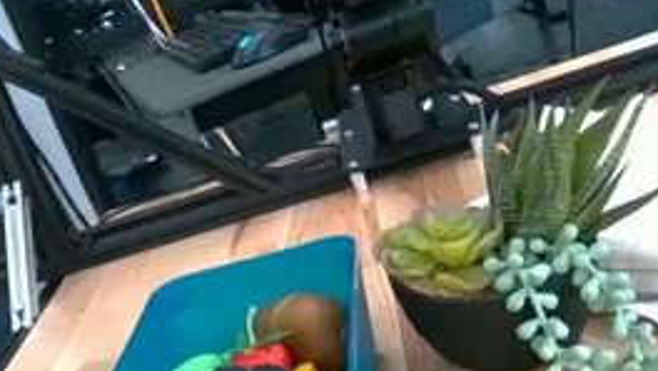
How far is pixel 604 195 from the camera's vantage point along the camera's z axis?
1.335ft

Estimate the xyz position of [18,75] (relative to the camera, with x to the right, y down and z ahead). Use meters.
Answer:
(-0.288, -0.103, 0.726)

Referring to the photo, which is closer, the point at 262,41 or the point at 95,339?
the point at 95,339

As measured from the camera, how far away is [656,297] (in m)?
0.429

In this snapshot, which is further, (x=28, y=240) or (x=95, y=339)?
(x=28, y=240)

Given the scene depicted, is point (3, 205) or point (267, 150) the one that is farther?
point (267, 150)

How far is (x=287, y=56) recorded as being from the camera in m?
1.201

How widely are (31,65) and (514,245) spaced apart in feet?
1.679

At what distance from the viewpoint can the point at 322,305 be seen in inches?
17.34

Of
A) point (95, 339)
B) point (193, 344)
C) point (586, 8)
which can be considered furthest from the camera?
point (586, 8)

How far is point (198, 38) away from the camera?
4.948ft

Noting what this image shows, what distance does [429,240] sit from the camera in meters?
0.414

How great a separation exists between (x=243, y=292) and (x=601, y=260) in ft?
0.649

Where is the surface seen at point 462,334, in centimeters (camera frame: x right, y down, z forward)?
(6.3, 7.4, 40.6)

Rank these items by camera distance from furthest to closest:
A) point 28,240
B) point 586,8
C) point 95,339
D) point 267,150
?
point 586,8, point 267,150, point 28,240, point 95,339

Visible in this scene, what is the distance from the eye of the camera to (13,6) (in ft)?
11.663

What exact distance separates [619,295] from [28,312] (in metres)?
0.520

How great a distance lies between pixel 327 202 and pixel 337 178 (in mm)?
31

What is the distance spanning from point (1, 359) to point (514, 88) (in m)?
0.571

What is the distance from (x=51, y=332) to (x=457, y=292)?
407 millimetres

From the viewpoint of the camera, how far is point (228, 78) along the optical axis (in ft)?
3.937

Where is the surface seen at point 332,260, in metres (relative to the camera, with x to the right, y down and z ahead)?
(0.001, 0.044, 0.474)

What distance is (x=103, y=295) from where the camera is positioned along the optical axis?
711mm
